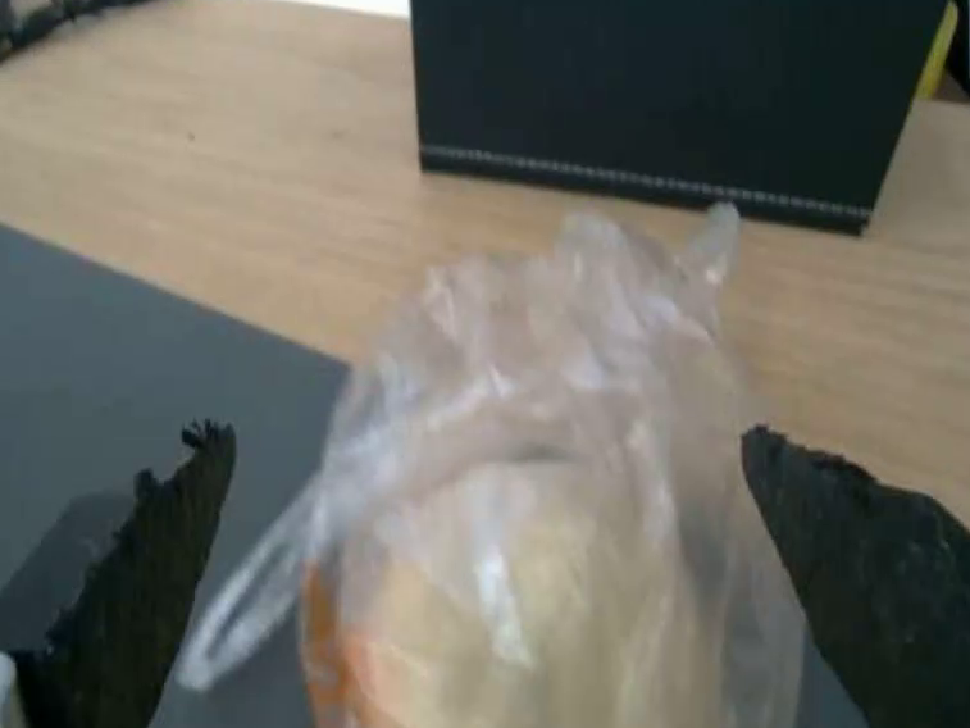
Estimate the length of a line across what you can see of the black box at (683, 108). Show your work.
True span ≈ 20.0 cm
Edge pixels: (418, 108), (907, 108)
Apparent span = 907 - 418 = 489 px
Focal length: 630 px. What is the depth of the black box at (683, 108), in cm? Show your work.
Depth = focal length × true span / apparent span = 630 × 20.0 / 489 = 25.8 cm
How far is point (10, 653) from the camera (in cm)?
7.3
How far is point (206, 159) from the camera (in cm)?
33.2
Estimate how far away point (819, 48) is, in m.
0.239
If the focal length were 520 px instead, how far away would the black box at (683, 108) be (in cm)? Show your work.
Depth = focal length × true span / apparent span = 520 × 20.0 / 489 = 21.3 cm
